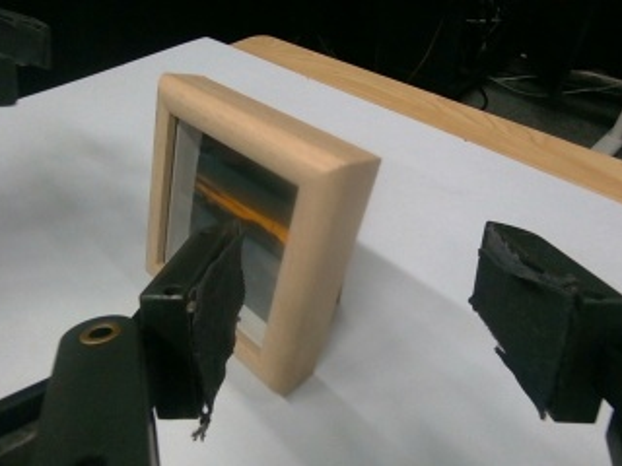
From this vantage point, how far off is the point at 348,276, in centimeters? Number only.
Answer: 26.8
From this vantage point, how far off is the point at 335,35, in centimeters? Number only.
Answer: 156.5
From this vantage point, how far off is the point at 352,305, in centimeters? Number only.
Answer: 25.1
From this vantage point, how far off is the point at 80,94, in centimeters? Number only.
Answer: 47.0
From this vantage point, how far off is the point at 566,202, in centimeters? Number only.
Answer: 31.2
